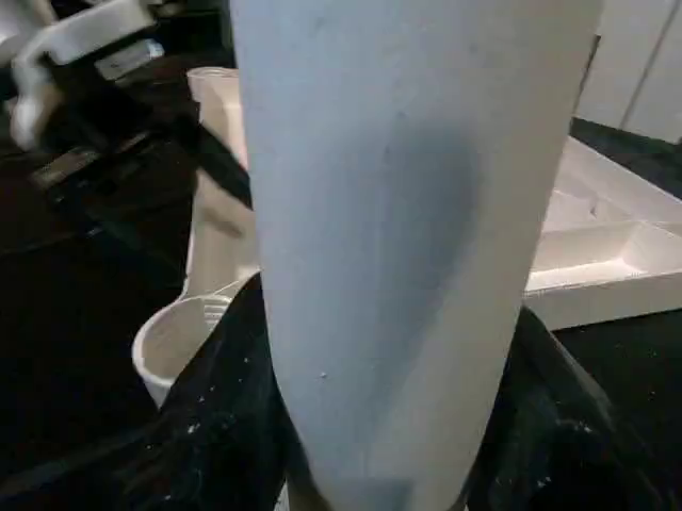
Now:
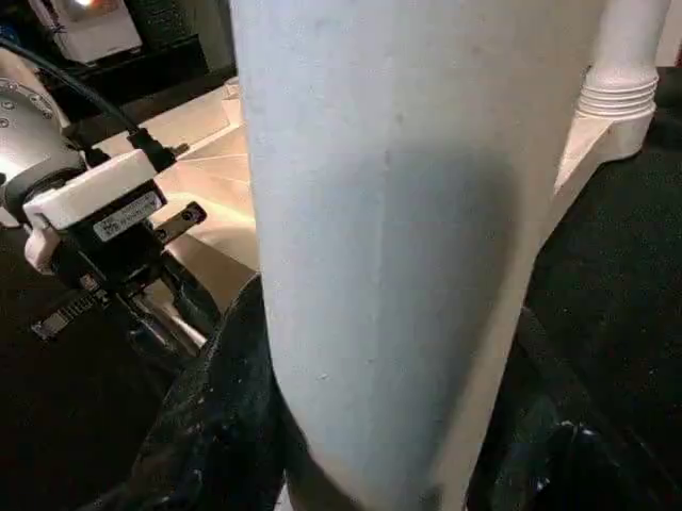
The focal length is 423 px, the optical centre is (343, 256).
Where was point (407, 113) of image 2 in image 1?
moved
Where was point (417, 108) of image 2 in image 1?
moved
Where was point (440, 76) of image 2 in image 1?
moved
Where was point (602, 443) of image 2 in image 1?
on the gripper
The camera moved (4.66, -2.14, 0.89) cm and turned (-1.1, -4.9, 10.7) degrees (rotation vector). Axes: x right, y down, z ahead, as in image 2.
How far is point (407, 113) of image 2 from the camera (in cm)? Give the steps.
In image 1: it moved, so can't triangulate
Depth by eye ≈ 4.1 cm
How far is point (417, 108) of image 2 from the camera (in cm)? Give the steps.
In image 1: it moved, so can't triangulate
Depth by eye ≈ 4.1 cm
